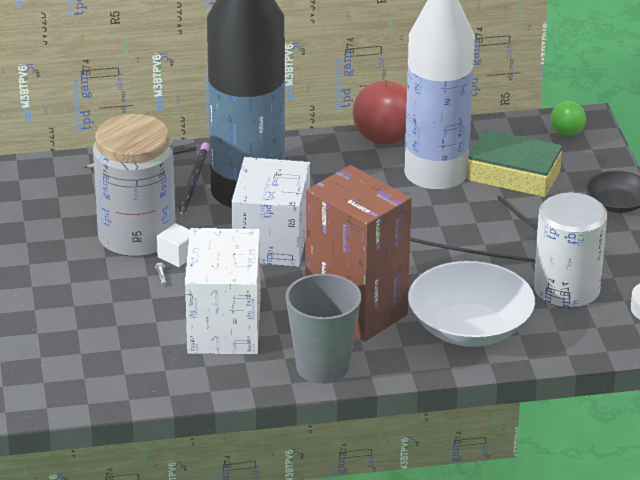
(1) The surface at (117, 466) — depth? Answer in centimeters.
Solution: It's 369 cm away.
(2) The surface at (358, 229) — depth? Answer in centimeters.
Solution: It's 256 cm away.
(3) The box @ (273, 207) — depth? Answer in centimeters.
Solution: It's 271 cm away.
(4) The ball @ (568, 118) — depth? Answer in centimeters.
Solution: It's 295 cm away.
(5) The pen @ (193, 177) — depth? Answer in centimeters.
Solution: It's 288 cm away.
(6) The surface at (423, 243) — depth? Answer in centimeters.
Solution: It's 279 cm away.
